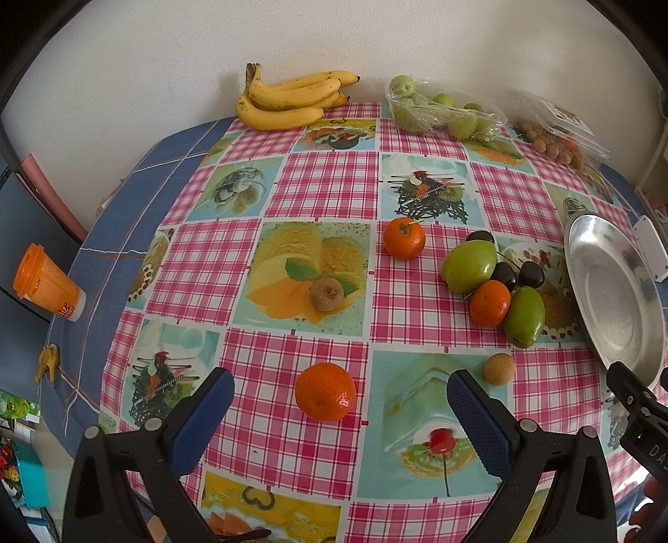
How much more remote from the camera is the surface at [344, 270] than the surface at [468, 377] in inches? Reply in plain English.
By about 5.2 inches.
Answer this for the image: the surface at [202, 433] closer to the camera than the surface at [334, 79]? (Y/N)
Y
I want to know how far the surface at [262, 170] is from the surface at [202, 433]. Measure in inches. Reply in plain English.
Somewhere around 12.6 inches.
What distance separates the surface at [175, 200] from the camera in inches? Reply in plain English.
The camera is 12.2 inches from the surface at [175, 200].
